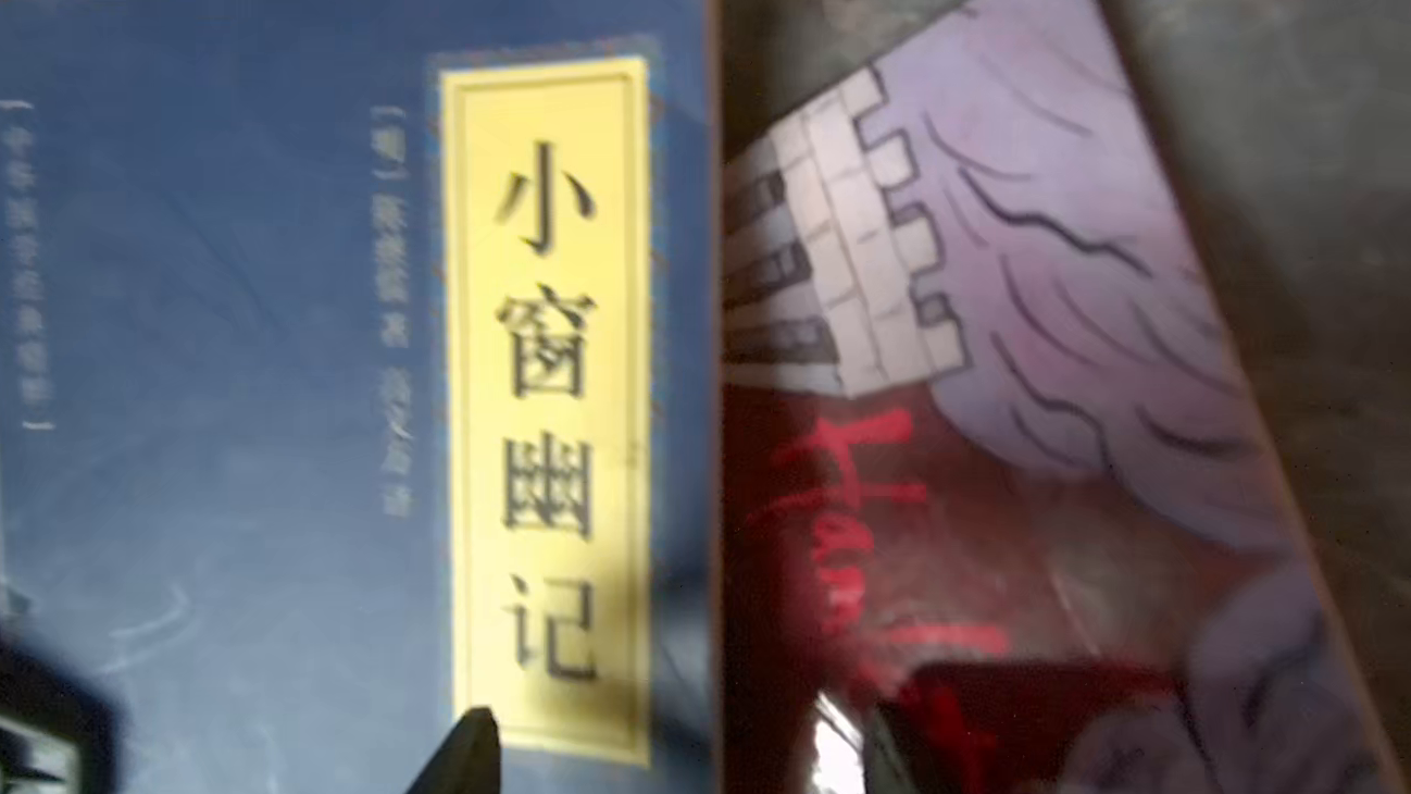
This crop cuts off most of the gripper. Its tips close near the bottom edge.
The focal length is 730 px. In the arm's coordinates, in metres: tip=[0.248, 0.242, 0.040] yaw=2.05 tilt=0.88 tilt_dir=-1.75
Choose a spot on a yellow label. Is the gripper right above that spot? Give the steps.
Yellow label: at (548, 250)
Where the gripper would land: (683, 744)
Gap right in the image ≈ -0.015 m
Gap up in the image ≈ 0.062 m
Image right, in the arm's axes = (cos(yaw), sin(yaw)) = (cos(2.05), sin(2.05)) = (-0.461, 0.887)
Image up, in the arm's axes = (-sin(yaw), cos(yaw)) = (-0.887, -0.461)
Move = gap right · image right + gap up · image up = -0.015 · (-0.461, 0.887) + 0.062 · (-0.887, -0.461) = (-0.048, -0.042) m
Target = tip + move = (0.248, 0.242) + (-0.048, -0.042) = (0.200, 0.200) m
Length of the move = √((-0.048)² + (-0.042)²) = 0.064 m
Lined up (within 0.02 m)? 0.064 ≥ 0.02, so no
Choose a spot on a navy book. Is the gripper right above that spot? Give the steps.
Navy book: at (324, 227)
Where the gripper would land: (683, 744)
Gap right in the image ≈ -0.046 m
Gap up in the image ≈ 0.067 m
Image right, in the arm's axes = (cos(yaw), sin(yaw)) = (cos(2.05), sin(2.05)) = (-0.461, 0.887)
Image up, in the arm's axes = (-sin(yaw), cos(yaw)) = (-0.887, -0.461)
Move = gap right · image right + gap up · image up = -0.046 · (-0.461, 0.887) + 0.067 · (-0.887, -0.461) = (-0.038, -0.072) m
Target = tip + move = (0.248, 0.242) + (-0.038, -0.072) = (0.210, 0.170) m
Length of the move = √((-0.038)² + (-0.072)²) = 0.081 m
Lined up (within 0.02 m)? 0.081 ≥ 0.02, so no
